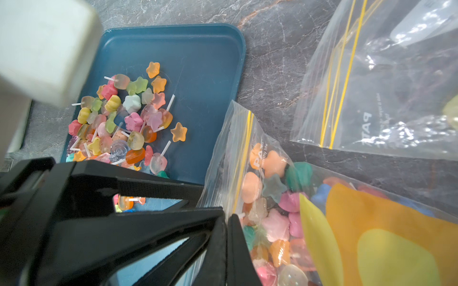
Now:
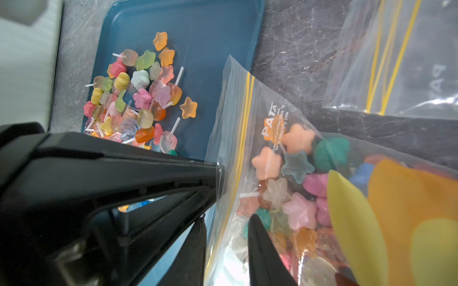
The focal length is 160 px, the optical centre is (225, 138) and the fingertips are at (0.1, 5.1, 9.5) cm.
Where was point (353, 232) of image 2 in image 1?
[314, 241]
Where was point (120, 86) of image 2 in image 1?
[110, 108]
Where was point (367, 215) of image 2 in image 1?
[326, 229]
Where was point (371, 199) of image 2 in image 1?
[328, 216]
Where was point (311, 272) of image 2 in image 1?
[285, 278]
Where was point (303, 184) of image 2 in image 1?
[278, 202]
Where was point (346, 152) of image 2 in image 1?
[310, 176]
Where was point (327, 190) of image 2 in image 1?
[296, 207]
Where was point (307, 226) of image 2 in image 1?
[282, 238]
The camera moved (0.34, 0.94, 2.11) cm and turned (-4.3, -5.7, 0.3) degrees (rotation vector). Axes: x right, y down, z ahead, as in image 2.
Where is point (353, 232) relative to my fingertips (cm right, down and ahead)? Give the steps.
In image 1: (314, 241)
Lens distortion: small
Corrected for the turn = (314, 241) rotated by (4.3, 5.7, -0.3) degrees = (332, 230)
Shift in x = 332 - 353 = -21 px
Pixels from centre = 332 - 225 = 107 px
Depth = (focal length * move right - pixels from centre * move ahead) / shift = (160 * 0.34 - 107 * 2.11) / (-21) = (54.4 - 225.77) / (-21) = -171.37 / (-21) = 8.2 cm
Right of the camera: about 6.6 cm
Down from the camera: about 4.5 cm
Offset = (right, down, depth) - fingertips = (6.6, 4.5, 8.2) - (0.1, 5.1, 9.5) = (6.5, -0.6, -1.3) cm
Would closing now pinch that exact spot? no
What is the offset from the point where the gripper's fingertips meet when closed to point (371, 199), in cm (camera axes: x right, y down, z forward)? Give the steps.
In image 1: (328, 216)
Lens distortion: small
Corrected for the turn = (328, 216) rotated by (4.3, 5.7, -0.3) degrees = (348, 206)
Shift in x = 348 - 371 = -23 px
Pixels from centre = 348 - 225 = 123 px
Depth = (focal length * move right - pixels from centre * move ahead) / shift = (160 * 0.34 - 123 * 2.11) / (-23) = (54.4 - 259.53) / (-23) = -205.13 / (-23) = 8.9 cm
Right of the camera: about 8.1 cm
Down from the camera: about 3.2 cm
Offset = (right, down, depth) - fingertips = (8.1, 3.2, 8.9) - (0.1, 5.1, 9.5) = (8.0, -1.9, -0.6) cm
Would closing now pinch that exact spot? no
